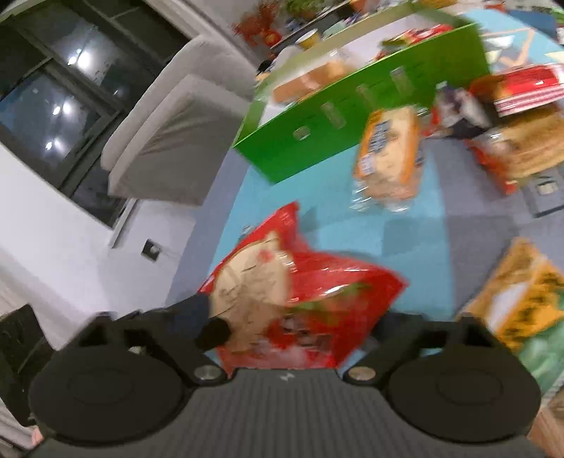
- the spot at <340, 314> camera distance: 11cm
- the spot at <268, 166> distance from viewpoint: 28cm
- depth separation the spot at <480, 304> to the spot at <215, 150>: 58cm
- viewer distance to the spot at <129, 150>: 62cm
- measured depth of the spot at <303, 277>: 12cm
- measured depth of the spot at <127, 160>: 63cm
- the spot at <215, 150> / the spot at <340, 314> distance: 67cm
